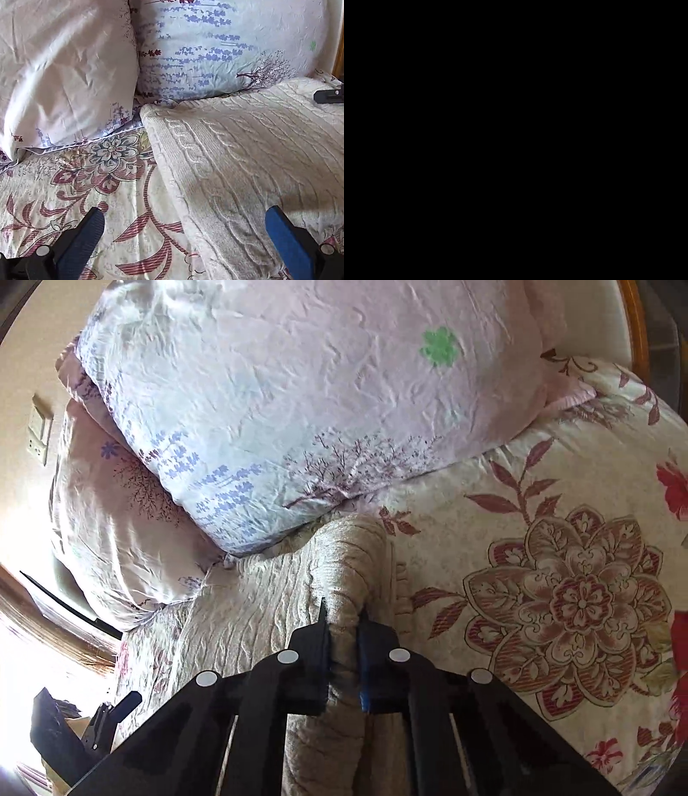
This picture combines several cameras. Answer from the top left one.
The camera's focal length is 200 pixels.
Q1. Which is nearer in depth, the bed at x=129, y=266 or the point at x=292, y=67?
a. the point at x=292, y=67
b. the bed at x=129, y=266
A1. b.

Q2. Which is nearer in depth, the point at x=252, y=204 or the point at x=144, y=186?
a. the point at x=252, y=204
b. the point at x=144, y=186
A2. a.

Q3. Which is nearer in depth, the point at x=47, y=158 or the point at x=247, y=273?
a. the point at x=47, y=158
b. the point at x=247, y=273
A3. b.

